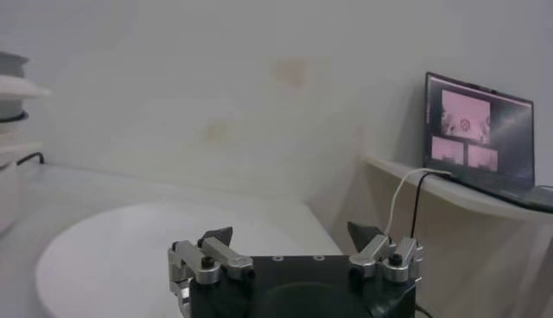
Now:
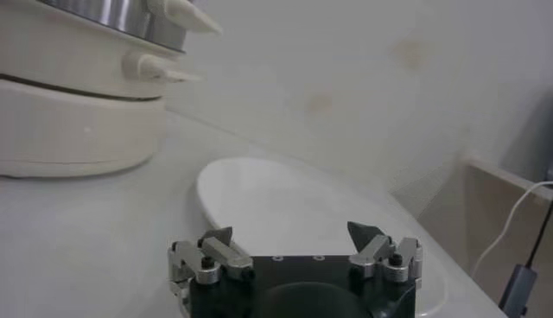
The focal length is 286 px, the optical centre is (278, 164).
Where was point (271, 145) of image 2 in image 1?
[177, 180]
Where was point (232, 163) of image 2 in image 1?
[106, 216]
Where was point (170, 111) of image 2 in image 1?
[61, 166]
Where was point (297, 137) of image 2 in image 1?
[202, 168]
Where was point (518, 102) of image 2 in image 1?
[393, 101]
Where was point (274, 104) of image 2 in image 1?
[171, 140]
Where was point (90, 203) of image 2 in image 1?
out of view
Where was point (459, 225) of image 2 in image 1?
[373, 219]
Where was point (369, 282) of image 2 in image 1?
on the gripper
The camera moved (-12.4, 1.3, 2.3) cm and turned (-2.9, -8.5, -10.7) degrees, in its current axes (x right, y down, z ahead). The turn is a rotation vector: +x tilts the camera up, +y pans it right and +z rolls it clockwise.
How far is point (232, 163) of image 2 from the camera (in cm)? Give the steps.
Match in image 1: (106, 216)
Lens distortion: small
Without the rotation = (106, 216) rotated by (2.9, 8.5, 10.7) degrees = (155, 172)
Shift in x = 155 - 232 = -77 px
Pixels from centre = 155 - 278 = -123 px
Depth = (focal length * move right - pixels from centre * move ahead) / shift = (286 * (-12.4) - (-123) * 2.3) / (-77) = (-3546.4 - (-282.9)) / (-77) = -3263.5 / (-77) = 42.4 cm
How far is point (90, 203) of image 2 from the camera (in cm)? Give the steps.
Match in image 1: out of view, so can't triangulate
Depth: about 26.2 cm
